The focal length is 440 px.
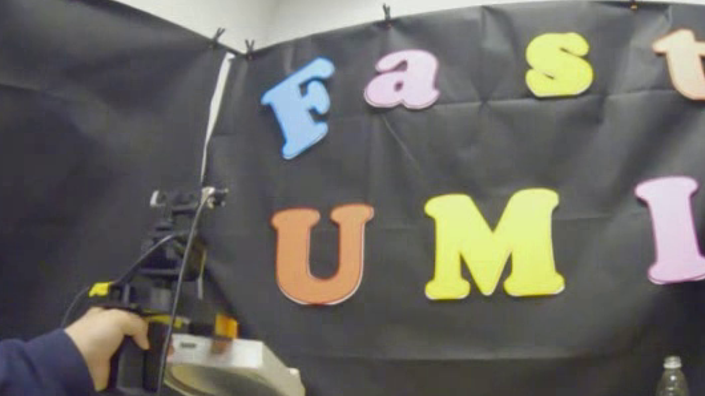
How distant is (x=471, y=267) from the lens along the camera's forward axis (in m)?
1.03

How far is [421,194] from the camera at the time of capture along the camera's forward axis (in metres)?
1.15

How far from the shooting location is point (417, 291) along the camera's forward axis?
1069mm

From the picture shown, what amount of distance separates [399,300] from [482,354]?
0.27 metres

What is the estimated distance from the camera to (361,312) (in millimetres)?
1111

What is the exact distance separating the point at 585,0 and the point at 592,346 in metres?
1.20

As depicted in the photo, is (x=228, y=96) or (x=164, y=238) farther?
(x=228, y=96)

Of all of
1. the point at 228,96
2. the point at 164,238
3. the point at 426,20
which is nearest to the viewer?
the point at 164,238

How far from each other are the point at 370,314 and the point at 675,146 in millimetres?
964

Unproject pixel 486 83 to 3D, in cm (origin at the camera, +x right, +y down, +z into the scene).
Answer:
(35.9, -38.6, 115.9)

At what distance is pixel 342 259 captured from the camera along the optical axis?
1.19 meters

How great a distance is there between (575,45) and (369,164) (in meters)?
0.73

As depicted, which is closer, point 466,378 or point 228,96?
point 466,378

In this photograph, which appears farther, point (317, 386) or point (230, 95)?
point (230, 95)

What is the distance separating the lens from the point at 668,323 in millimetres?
761

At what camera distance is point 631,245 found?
0.86 meters

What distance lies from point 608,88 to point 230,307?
132.3 cm

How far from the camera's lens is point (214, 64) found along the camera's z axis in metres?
1.49

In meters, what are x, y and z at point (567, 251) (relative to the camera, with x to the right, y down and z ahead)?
(0.520, 0.145, 0.938)

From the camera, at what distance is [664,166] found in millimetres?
874

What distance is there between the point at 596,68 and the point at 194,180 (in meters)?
1.29

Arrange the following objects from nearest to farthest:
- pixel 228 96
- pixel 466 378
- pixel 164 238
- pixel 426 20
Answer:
1. pixel 164 238
2. pixel 466 378
3. pixel 426 20
4. pixel 228 96

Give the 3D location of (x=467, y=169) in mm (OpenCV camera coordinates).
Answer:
(303, -89, 1113)
